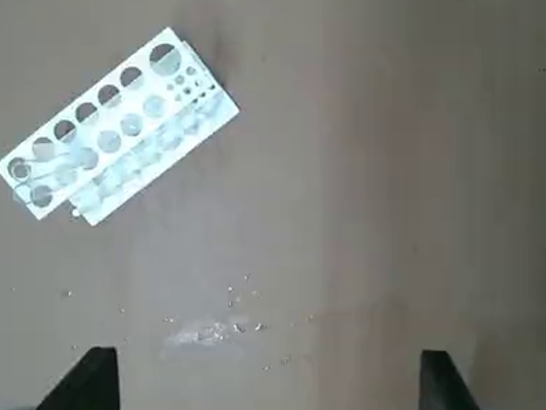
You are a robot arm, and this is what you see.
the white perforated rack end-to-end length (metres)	0.225
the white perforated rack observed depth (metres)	0.518
